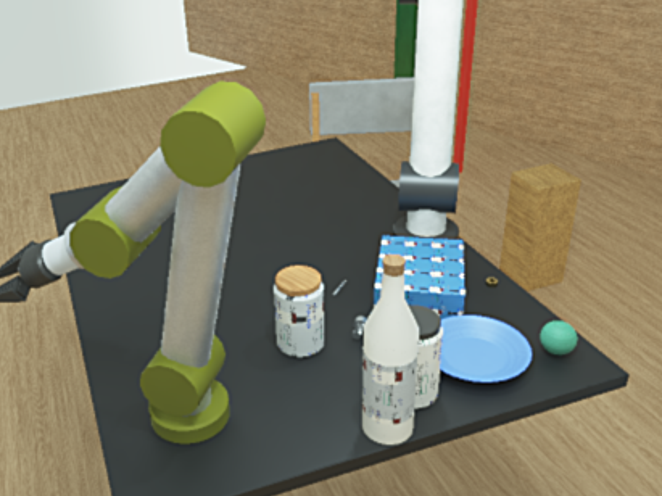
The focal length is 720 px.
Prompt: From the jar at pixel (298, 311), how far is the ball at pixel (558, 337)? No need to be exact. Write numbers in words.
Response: Forty-three centimetres

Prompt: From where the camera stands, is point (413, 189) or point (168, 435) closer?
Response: Point (168, 435)

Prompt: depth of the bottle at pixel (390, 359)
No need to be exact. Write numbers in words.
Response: One hundred one centimetres

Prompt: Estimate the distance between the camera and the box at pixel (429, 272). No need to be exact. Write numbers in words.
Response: One hundred thirty-nine centimetres

